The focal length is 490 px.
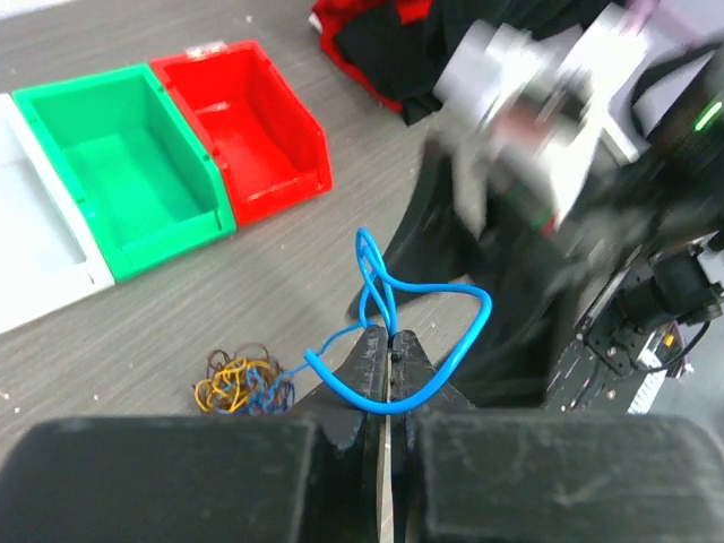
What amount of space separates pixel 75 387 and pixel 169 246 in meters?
0.144

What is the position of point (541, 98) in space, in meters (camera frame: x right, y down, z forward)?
(0.064, -0.061, 0.169)

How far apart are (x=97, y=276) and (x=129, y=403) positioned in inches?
4.48

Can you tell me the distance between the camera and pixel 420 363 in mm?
107

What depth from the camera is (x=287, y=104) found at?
0.541 metres

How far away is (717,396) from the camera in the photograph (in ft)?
2.057

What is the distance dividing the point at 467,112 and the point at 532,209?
51mm

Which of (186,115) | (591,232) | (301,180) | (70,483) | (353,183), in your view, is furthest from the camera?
(353,183)

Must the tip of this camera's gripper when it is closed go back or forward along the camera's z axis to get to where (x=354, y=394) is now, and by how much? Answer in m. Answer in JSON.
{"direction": "back", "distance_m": 0.063}

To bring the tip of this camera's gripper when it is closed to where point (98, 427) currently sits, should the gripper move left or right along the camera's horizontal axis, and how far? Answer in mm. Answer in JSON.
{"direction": "left", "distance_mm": 26}

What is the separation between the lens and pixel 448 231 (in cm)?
27.2

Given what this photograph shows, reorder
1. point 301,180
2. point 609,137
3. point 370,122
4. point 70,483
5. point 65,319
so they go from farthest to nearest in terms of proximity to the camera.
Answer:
point 609,137, point 370,122, point 301,180, point 65,319, point 70,483

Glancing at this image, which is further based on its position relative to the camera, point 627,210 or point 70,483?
point 627,210

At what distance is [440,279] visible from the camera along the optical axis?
0.293 metres

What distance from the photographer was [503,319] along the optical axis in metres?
0.204

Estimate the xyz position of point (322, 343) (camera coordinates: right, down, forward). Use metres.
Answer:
(-0.039, 0.074, 0.509)

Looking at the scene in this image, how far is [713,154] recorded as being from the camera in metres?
0.184

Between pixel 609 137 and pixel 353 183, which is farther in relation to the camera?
pixel 609 137

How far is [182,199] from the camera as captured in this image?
1.740ft

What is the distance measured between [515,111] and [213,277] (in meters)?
0.398

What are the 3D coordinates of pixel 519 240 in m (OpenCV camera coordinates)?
(0.068, -0.013, 0.208)

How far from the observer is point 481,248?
256 millimetres

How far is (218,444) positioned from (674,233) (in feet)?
0.846

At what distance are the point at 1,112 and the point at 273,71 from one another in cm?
25.0

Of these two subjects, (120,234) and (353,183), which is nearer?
(120,234)

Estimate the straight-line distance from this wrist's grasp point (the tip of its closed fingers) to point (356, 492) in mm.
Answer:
95

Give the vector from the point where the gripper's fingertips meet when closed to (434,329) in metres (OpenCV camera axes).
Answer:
(0.076, 0.047, 0.403)
